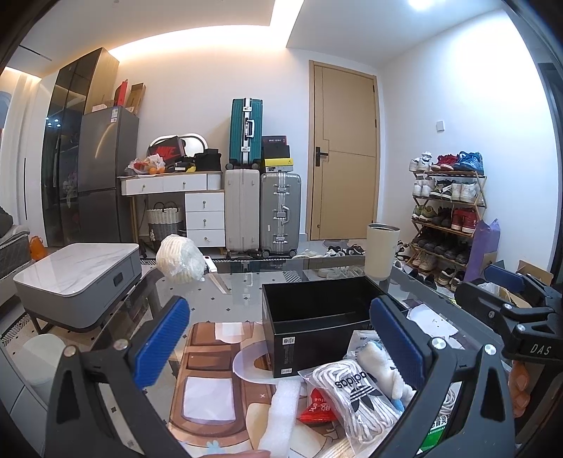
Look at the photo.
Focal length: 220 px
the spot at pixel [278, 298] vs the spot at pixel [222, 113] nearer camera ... the spot at pixel [278, 298]
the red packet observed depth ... 15.5 cm
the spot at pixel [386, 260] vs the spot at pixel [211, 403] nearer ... the spot at pixel [211, 403]
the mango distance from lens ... can't see any mango
